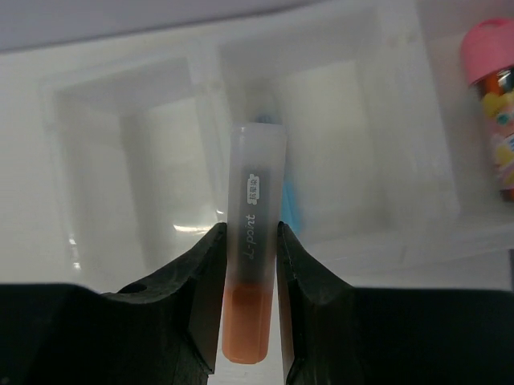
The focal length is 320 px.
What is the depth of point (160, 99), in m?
0.279
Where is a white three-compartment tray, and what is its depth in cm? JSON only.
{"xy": [201, 88], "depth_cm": 20.1}
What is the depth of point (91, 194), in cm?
24.1
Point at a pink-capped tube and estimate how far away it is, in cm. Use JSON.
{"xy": [497, 97], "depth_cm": 21.1}
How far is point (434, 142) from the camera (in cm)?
18.1
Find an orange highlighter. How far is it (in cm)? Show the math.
Location: (254, 233)
Edges: (244, 363), (259, 123)
Apparent size = √((259 - 244)² + (363 - 123)²) = 240 px
True size ≈ 10.3 cm
Depth = focal length × true size / apparent size = 320 × 10.3 / 240 = 13.7 cm
